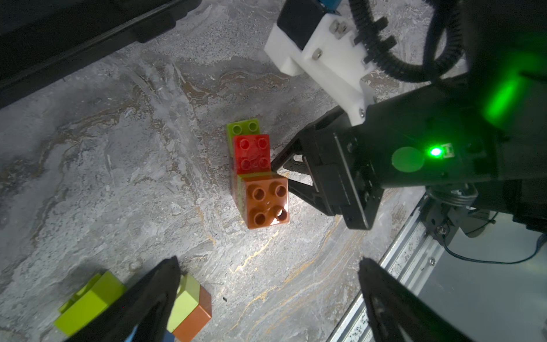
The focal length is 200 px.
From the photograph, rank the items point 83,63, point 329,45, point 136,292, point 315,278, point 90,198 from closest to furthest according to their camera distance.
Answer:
point 136,292 → point 329,45 → point 83,63 → point 90,198 → point 315,278

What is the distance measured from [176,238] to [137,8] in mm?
198

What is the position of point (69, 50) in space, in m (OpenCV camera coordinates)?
(-0.157, -0.087, 0.141)

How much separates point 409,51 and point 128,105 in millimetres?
389

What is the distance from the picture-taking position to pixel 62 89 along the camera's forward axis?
17.1cm

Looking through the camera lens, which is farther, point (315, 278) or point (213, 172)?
point (315, 278)

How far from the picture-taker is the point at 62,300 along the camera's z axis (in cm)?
18.1

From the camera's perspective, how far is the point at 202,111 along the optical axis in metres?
0.210

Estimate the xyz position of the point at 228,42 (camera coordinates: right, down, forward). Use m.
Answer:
(-0.051, -0.137, 0.214)

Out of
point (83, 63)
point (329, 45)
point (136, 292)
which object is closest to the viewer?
point (136, 292)

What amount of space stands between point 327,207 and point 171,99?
18.4 cm

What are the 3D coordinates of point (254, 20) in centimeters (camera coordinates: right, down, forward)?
(-2.3, -16.7, 22.2)

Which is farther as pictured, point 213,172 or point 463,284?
point 463,284

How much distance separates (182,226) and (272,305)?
144mm

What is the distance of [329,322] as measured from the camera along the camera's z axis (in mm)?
278

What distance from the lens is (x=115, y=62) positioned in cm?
18.3

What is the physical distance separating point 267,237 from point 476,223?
0.360 meters

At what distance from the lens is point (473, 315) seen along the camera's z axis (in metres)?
0.373

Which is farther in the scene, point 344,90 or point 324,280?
point 324,280

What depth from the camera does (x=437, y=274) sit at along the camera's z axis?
33.8 cm

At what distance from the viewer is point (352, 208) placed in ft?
0.463

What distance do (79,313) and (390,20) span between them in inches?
18.71

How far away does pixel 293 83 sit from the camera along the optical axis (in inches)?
9.51
